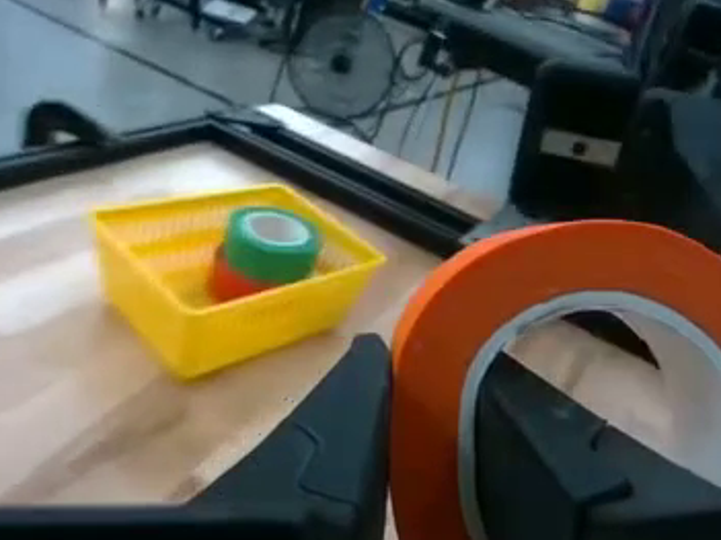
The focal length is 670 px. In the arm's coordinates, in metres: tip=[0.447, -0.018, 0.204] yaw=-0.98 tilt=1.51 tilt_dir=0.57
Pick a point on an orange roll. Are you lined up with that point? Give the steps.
Orange roll: at (426, 473)
Spot straight below the gripper: (426, 368)
Error right in the picture ≈ -0.001 m
Error up in the picture ≈ -0.021 m
Picture right, in the arm's axes = (cos(yaw), sin(yaw)) = (cos(-0.98), sin(-0.98)) = (0.557, -0.830)
Picture up, in the arm's axes = (-sin(yaw), cos(yaw)) = (0.830, 0.557)
Move = error right × picture right + error up × picture up = -0.001 × (0.557, -0.830) + (-0.021) × (0.830, 0.557) = (-0.018, -0.011) m
Target = tip + move = (0.447, -0.018) + (-0.018, -0.011) = (0.429, -0.029) m
Distance to move = √((-0.018)² + (-0.011)²) = 0.021 m
Lined up (within 0.02 m)? 0.021 ≥ 0.02, so no
